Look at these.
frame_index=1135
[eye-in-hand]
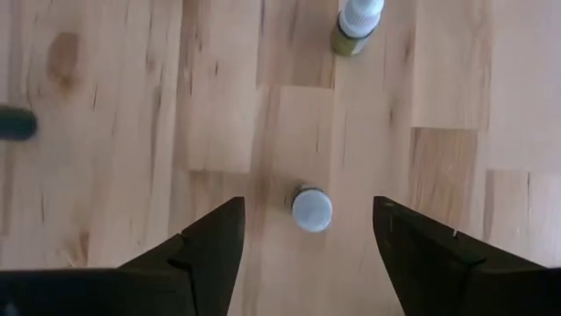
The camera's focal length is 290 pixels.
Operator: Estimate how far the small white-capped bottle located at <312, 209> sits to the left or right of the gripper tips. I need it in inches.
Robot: 0.1 right
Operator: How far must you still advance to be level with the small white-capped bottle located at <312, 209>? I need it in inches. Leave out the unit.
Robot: 0.5
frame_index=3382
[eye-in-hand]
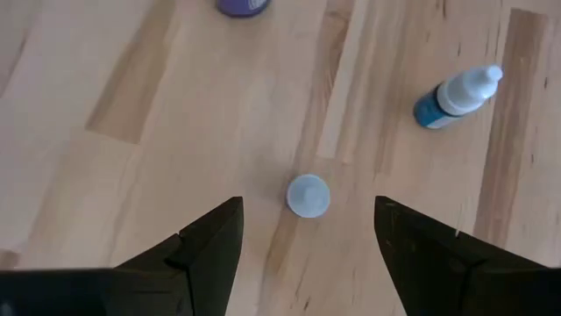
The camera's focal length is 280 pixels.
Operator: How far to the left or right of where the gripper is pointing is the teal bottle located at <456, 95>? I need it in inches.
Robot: 2.5 right
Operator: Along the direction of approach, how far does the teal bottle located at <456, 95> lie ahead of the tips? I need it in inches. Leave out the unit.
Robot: 1.0
